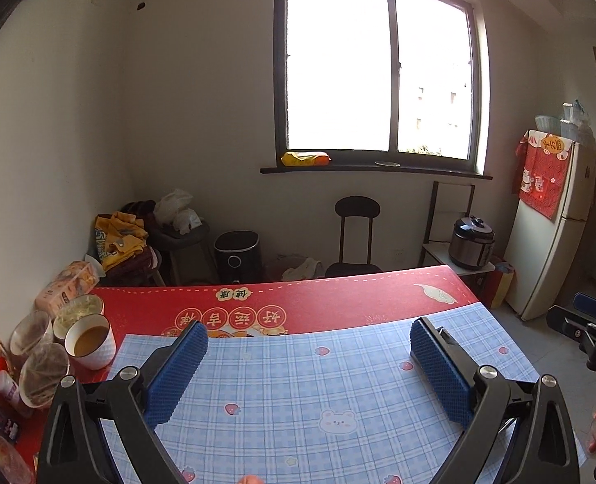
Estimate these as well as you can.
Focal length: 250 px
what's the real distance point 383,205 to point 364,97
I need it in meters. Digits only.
0.65
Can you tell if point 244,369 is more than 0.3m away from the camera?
yes
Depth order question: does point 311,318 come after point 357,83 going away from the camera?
no
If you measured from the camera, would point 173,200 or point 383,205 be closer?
point 173,200
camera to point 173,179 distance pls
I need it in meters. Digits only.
1.21
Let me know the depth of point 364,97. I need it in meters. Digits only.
1.26
